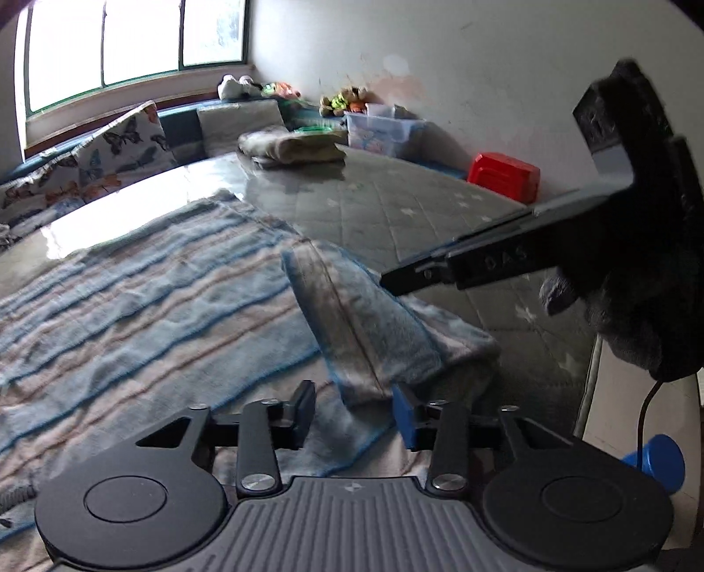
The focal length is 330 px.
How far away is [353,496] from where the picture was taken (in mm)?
58

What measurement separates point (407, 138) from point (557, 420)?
1.723 m

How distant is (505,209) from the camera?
0.499 meters

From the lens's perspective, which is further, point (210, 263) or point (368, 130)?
point (368, 130)

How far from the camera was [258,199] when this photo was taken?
0.438 m

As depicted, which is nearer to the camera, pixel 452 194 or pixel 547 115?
pixel 452 194

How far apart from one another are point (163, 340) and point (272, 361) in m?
0.089

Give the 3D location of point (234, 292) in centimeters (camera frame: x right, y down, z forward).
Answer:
(-10.0, -1.3, 25.8)

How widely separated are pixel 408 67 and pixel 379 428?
2097mm

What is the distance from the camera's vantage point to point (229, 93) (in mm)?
1793

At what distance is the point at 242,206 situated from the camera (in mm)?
408

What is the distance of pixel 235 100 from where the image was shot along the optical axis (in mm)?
1834

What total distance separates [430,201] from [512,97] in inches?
55.80

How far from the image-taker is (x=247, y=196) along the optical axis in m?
0.447

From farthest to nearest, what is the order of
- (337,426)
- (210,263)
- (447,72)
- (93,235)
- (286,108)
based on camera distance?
1. (286,108)
2. (447,72)
3. (93,235)
4. (210,263)
5. (337,426)

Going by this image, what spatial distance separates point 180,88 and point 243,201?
8.219ft

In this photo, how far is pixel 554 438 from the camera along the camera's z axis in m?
0.072

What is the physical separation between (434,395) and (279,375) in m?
0.094

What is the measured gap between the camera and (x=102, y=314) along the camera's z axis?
0.227m

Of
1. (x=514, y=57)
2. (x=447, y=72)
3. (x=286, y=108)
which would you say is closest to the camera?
(x=514, y=57)

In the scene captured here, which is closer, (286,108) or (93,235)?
(93,235)

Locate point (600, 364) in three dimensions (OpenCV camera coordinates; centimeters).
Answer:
(20.9, 4.7, 22.0)

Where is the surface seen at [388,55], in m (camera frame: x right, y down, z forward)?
(0.206, -1.593, 1.602)
